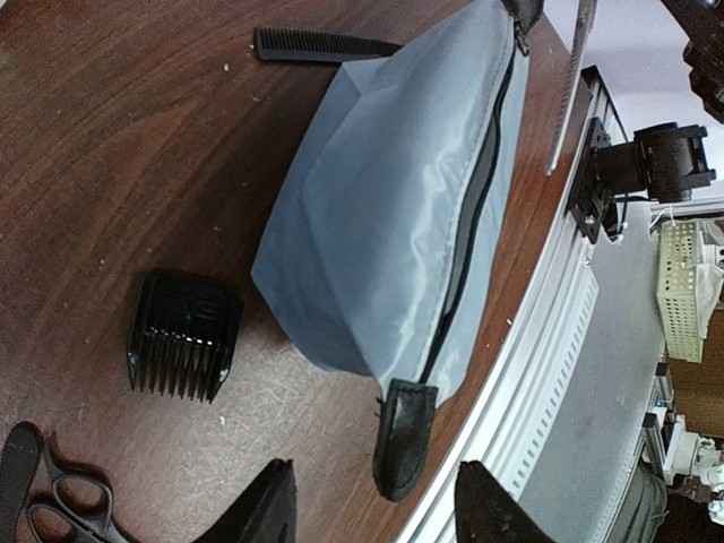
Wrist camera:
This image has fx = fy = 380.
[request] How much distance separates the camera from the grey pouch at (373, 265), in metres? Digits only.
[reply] 0.110
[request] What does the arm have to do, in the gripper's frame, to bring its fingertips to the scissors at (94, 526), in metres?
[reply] 0.134 left; 0.071 down; 0.000 back
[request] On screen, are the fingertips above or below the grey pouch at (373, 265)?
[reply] below
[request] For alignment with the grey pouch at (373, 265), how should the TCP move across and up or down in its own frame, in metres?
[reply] 0.001 left; 0.046 up
